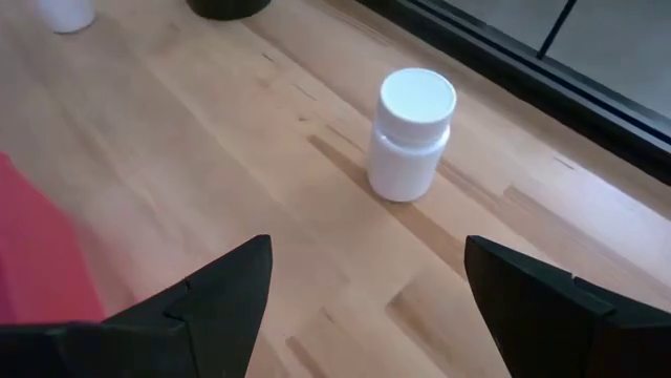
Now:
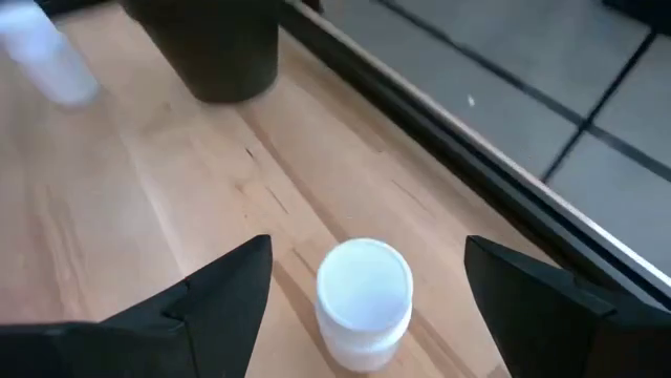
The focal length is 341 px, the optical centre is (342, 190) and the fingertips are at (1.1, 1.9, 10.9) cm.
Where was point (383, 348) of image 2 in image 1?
[430, 152]
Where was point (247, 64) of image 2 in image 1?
out of view
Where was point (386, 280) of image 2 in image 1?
[437, 94]
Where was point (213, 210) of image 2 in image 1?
[246, 105]
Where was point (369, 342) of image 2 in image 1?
[417, 147]
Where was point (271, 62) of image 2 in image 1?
out of view
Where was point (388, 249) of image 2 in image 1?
[437, 75]
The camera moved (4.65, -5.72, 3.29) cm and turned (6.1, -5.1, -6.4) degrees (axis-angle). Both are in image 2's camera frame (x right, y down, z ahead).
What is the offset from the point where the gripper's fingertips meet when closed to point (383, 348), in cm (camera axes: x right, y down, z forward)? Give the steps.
Same point in image 1: (430, 152)
Lens distortion: small
Corrected for the turn = (430, 152) rotated by (-6.1, 5.1, 6.4) degrees = (464, 200)
Shift in y = 200 - 348 = -148 px
Pixels from centre = 200 - 190 = 10 px
Depth = (focal length * move down - pixels from centre * move ahead) / shift = (341 * (-5.72) - 10 * 3.29) / (-148) = (-1950.52 - 32.9) / (-148) = -1983.42 / (-148) = 13.4 cm
Right of the camera = (x - centre x) * depth / focal length = (383 - 342) * 13.4 / 341 = 1.6 cm
Down from the camera = (y - centre y) * depth / focal length = (348 - 190) * 13.4 / 341 = 6.2 cm
From the fingertips = (right, down, depth) - fingertips = (1.6, 6.2, 13.4) - (1.1, 1.9, 10.9) = (0.5, 4.3, 2.5) cm
Between the fingers? no
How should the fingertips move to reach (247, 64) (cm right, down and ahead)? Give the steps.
Same point in image 1: out of view, so can't triangulate
Estimated depth: about 26.9 cm
Right of the camera = (x - centre x) * depth / focal length = (247 - 342) * 26.9 / 341 = -7.5 cm
Down from the camera = (y - centre y) * depth / focal length = (64 - 190) * 26.9 / 341 = -9.9 cm
From the fingertips = (right, down, depth) - fingertips = (-7.5, -9.9, 26.9) - (1.1, 1.9, 10.9) = (-8.6, -11.8, 16.0) cm
Between the fingers? no
